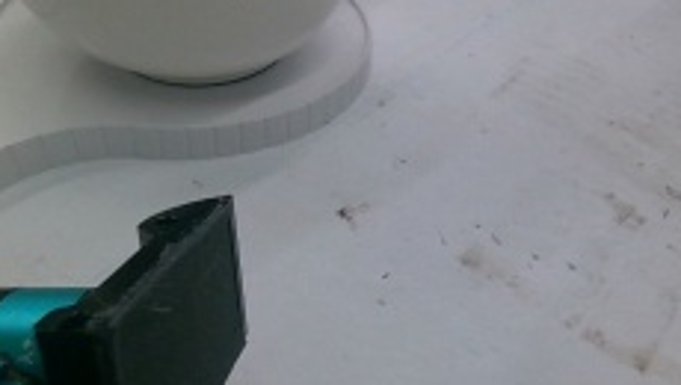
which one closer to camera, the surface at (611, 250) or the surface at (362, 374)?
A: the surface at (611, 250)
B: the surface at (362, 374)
B
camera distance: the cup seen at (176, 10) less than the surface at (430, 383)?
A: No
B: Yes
A
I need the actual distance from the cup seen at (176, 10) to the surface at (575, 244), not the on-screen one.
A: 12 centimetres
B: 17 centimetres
B
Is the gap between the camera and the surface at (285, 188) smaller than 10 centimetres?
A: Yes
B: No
B
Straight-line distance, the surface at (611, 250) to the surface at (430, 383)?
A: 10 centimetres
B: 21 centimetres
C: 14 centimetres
A
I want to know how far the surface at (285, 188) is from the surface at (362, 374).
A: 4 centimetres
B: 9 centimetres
B
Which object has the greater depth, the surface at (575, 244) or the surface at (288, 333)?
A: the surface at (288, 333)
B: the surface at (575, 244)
B
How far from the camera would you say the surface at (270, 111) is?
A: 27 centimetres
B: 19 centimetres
A
